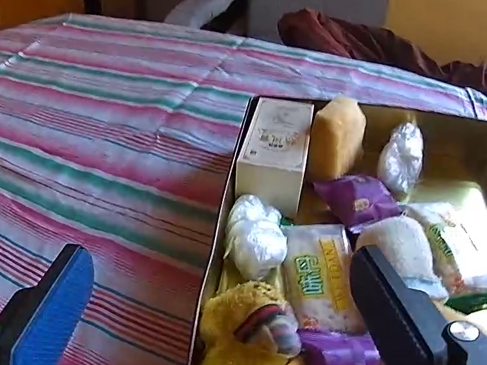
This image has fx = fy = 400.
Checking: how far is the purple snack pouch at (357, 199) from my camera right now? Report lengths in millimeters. 290 millimeters
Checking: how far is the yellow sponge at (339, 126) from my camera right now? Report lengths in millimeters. 309 millimeters
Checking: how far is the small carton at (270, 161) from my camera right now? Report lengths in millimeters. 296 millimeters
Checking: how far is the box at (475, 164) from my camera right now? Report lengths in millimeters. 357 millimeters
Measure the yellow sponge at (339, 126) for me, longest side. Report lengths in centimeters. 7.2 centimeters
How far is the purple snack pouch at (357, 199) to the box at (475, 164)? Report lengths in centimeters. 17.8 centimeters
